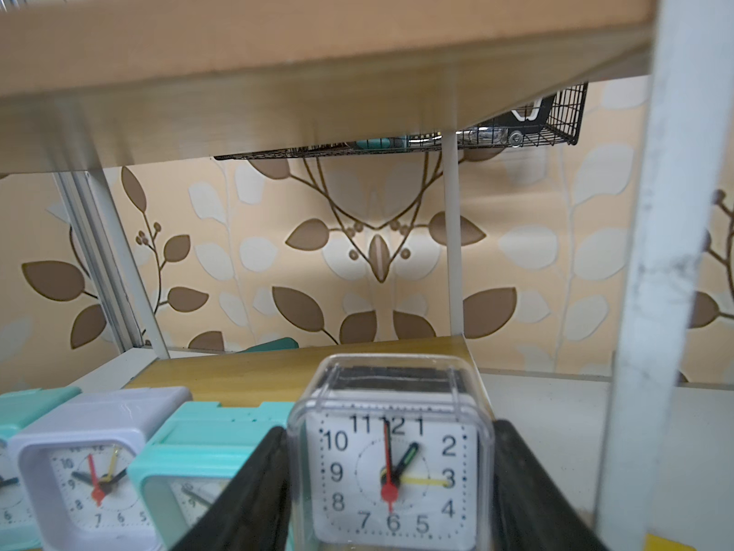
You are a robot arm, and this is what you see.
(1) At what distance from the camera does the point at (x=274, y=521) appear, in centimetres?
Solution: 6.7 centimetres
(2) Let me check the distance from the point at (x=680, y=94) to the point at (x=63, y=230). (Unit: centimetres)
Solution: 85.9 centimetres
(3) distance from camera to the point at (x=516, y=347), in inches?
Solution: 18.9 inches
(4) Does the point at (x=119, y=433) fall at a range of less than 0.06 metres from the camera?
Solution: No
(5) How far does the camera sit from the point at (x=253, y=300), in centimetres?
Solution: 61.7 centimetres
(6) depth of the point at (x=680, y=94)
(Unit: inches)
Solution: 1.7 inches
